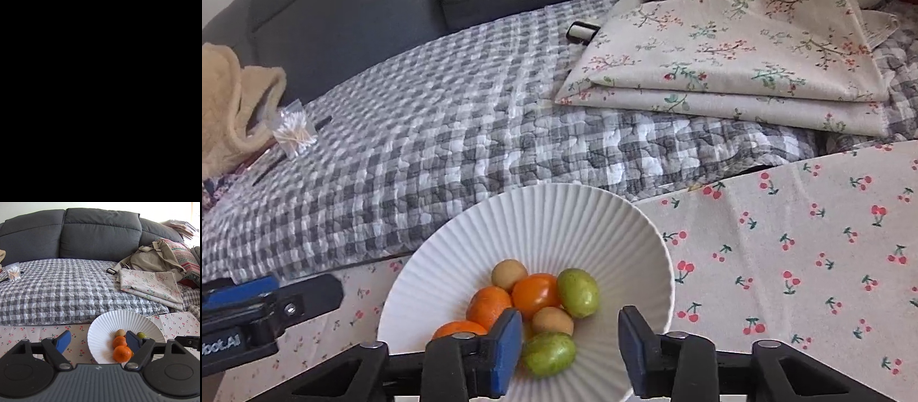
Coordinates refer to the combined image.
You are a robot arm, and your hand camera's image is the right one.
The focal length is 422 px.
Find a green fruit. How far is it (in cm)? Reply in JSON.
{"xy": [550, 352], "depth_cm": 24.4}
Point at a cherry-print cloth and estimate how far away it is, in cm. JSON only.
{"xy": [851, 278], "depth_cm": 23.4}
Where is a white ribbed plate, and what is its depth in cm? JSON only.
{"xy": [569, 215], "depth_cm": 32.7}
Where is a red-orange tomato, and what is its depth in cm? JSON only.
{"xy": [535, 292], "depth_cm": 28.6}
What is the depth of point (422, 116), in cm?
47.7
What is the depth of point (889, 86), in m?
0.288
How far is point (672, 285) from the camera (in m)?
0.243
